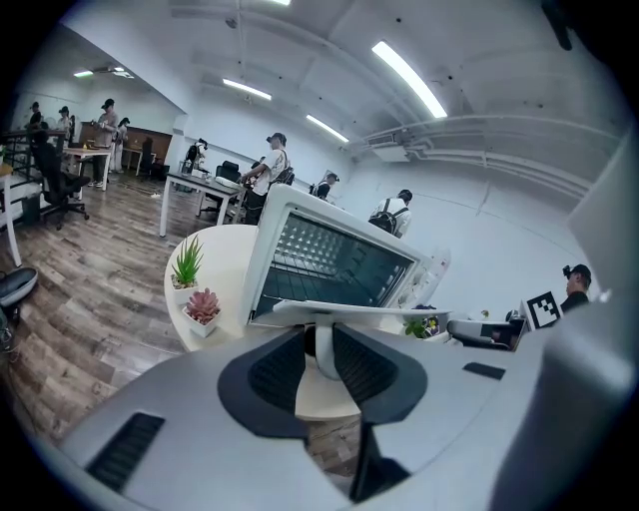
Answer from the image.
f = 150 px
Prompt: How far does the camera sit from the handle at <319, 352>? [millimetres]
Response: About 101 millimetres.

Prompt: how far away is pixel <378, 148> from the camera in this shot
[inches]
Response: About 120.4 inches.

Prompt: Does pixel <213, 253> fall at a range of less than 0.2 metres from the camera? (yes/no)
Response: No.

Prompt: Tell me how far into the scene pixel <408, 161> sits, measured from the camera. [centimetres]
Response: About 291.8 centimetres.

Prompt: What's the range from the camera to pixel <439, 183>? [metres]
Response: About 2.293 metres.

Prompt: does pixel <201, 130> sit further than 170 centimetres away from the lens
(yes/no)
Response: Yes.

